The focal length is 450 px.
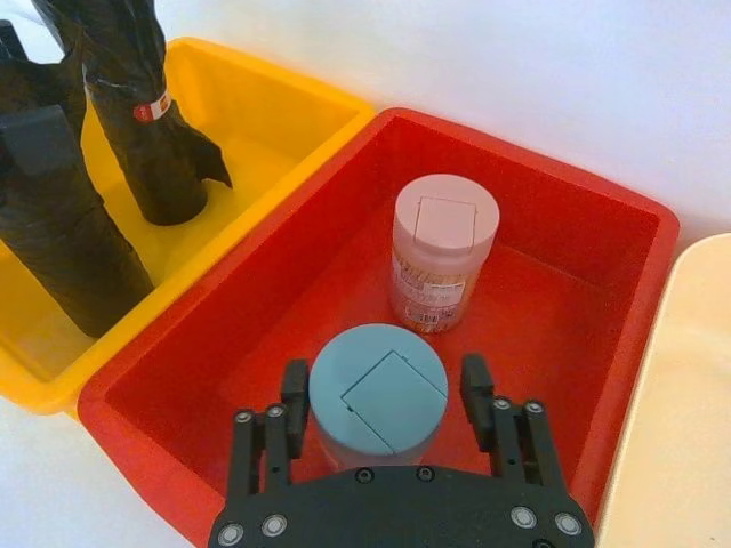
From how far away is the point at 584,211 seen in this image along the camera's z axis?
0.835 feet

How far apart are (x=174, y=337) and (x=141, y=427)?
0.128ft

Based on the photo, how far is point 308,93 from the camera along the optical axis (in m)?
0.30

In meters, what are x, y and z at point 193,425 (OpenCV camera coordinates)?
(-0.090, 0.078, 0.230)

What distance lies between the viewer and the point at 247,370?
250 millimetres

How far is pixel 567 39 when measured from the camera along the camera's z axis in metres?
0.22

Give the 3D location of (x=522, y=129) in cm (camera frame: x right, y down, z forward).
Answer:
(9.2, -8.6, 26.4)

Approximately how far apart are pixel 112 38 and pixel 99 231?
91mm

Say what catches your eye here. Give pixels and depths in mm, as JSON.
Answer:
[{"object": "pink-lidded jar", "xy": [447, 247], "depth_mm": 201}, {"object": "blue-lidded jar", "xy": [376, 400], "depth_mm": 153}]

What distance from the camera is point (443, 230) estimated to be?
206 mm

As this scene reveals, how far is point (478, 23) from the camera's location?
0.24m

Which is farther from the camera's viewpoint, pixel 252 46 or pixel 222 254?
pixel 252 46

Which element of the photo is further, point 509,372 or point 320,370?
point 509,372

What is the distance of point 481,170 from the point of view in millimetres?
274

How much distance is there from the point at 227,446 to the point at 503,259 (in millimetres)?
201

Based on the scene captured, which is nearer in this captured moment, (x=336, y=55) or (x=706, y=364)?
(x=706, y=364)

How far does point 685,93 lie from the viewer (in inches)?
8.19

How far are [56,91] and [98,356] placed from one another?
10.2 centimetres
